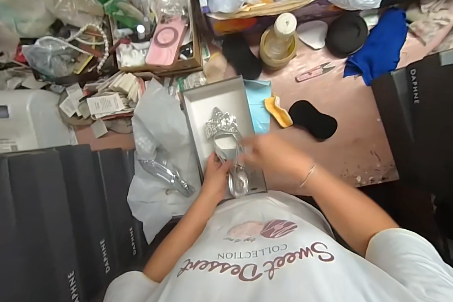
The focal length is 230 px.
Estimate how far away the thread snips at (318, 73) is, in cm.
60.4
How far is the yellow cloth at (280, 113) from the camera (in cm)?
61.7
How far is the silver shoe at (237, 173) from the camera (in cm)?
60.4
